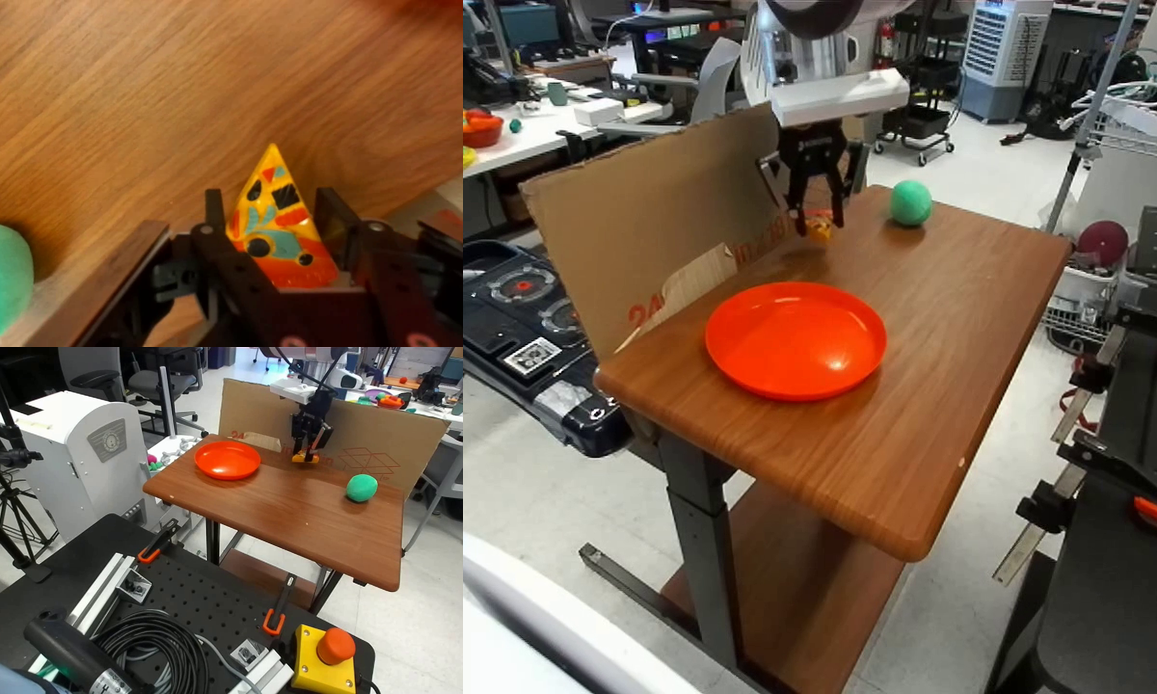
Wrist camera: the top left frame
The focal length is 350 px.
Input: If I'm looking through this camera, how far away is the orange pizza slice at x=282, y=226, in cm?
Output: 15.8
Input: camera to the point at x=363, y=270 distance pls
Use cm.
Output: 10.9
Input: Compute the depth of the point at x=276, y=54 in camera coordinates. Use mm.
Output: 182
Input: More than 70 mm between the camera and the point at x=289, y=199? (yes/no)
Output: yes
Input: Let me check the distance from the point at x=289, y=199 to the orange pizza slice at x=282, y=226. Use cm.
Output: 1.3
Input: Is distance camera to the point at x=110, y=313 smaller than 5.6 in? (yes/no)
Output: yes
